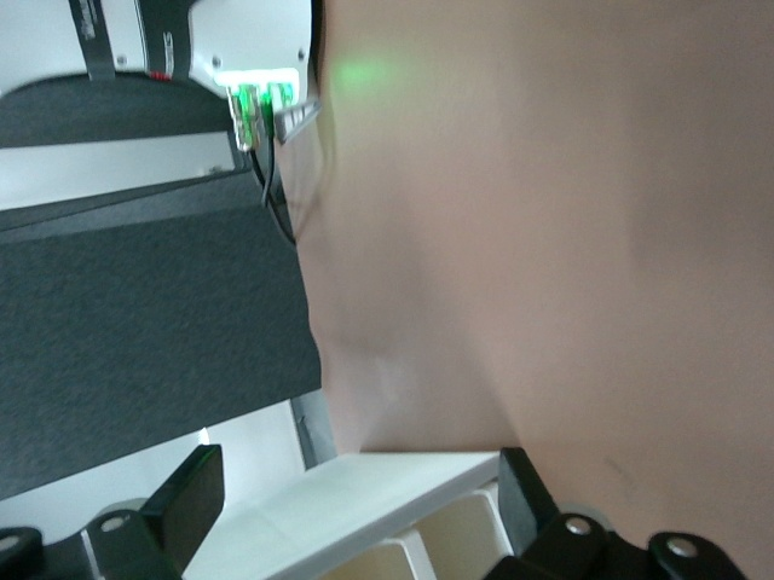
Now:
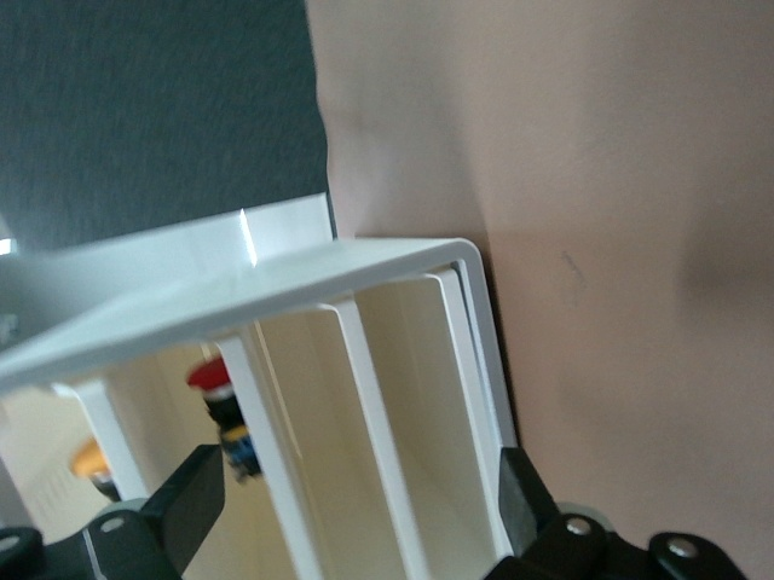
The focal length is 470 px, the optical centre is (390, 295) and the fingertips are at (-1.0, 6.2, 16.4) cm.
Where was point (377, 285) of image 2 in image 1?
[438, 510]
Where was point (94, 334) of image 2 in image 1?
out of view
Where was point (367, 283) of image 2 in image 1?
[429, 510]
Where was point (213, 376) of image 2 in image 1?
out of view
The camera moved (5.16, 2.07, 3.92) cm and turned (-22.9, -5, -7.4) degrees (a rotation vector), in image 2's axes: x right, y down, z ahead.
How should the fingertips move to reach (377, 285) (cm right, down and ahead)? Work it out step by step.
Same point in image 1: (438, 510)
Lens distortion: small
Corrected for the turn = (438, 510) rotated by (22.9, 5, 7.4) degrees = (460, 317)
Shift in x = 460 − 377 = 83 px
Pixels from centre = 460 − 390 = 70 px
Depth = (focal length × move right − pixels from centre × move ahead) / shift = (470 × 5.16 − 70 × 3.92) / 83 = (2425.2 − 274.4) / 83 = 2150.8 / 83 = 25.9 cm
Right of the camera = (x − centre x) × depth / focal length = (377 − 390) × 25.9 / 470 = -0.7 cm
Down from the camera = (y − centre y) × depth / focal length = (285 − 295) × 25.9 / 470 = -0.6 cm
From the fingertips = (right, down, depth) − fingertips = (-0.7, -0.6, 25.9) − (-1.0, 6.2, 16.4) = (0.3, -6.8, 9.5) cm
Between the fingers? no
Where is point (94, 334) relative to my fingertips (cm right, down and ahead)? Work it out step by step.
Same point in image 1: out of view, so can't triangulate
Depth by eye ≈ 27.2 cm
Right of the camera ≈ -17.3 cm
Down from the camera ≈ 2.3 cm
From the fingertips = (right, down, depth) − fingertips = (-17.3, 2.3, 27.2) − (-1.0, 6.2, 16.4) = (-16.3, -3.9, 10.8) cm
Between the fingers? no
